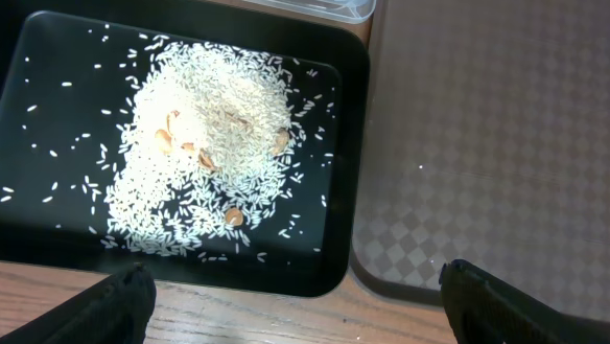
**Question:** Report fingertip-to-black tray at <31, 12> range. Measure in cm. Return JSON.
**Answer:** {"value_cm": 28.8}

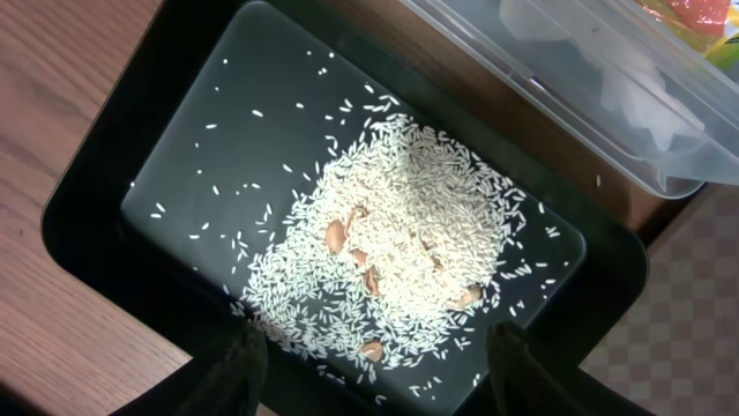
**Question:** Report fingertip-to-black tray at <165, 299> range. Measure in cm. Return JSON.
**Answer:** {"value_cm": 17.0}

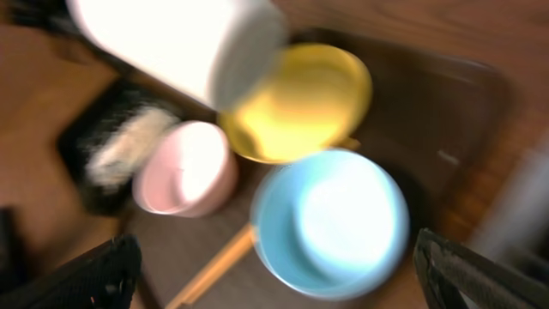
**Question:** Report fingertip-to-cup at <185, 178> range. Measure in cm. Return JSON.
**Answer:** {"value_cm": 29.4}

